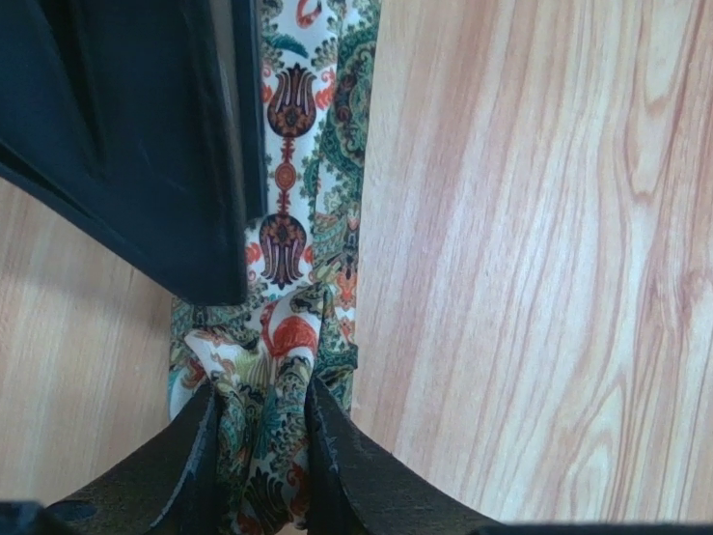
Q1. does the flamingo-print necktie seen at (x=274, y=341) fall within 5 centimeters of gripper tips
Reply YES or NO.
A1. YES

